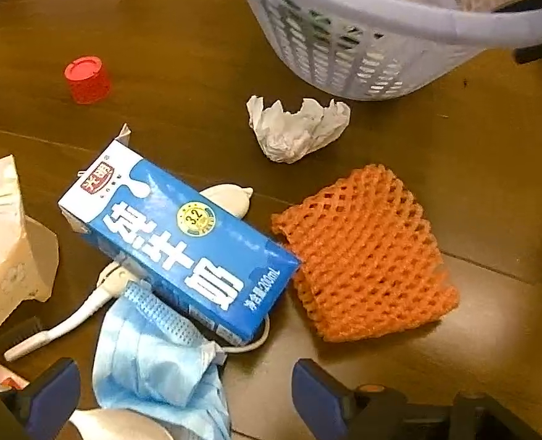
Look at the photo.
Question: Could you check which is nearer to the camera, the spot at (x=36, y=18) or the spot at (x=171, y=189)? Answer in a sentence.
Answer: Between the spot at (x=36, y=18) and the spot at (x=171, y=189), the one that comes first in depth is the spot at (x=171, y=189).

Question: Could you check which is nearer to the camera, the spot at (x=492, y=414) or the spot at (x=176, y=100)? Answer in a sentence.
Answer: Between the spot at (x=492, y=414) and the spot at (x=176, y=100), the one that comes first in depth is the spot at (x=492, y=414).

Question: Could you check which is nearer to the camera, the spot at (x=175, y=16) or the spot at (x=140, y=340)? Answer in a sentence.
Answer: Between the spot at (x=175, y=16) and the spot at (x=140, y=340), the one that comes first in depth is the spot at (x=140, y=340).

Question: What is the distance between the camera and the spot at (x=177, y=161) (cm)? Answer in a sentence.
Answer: Along the camera's viewing axis, the spot at (x=177, y=161) is 30.9 cm out.

